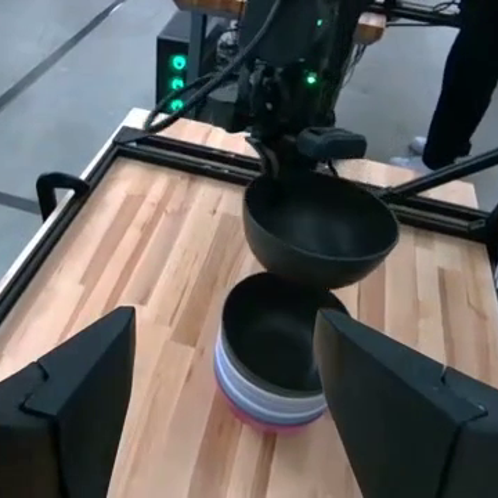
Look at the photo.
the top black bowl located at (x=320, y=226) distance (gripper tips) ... 15.4 inches.
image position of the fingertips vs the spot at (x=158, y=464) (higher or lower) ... Higher.
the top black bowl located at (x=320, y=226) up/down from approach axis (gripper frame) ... Down by 3.2 inches.
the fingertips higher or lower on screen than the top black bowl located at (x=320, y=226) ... Lower.
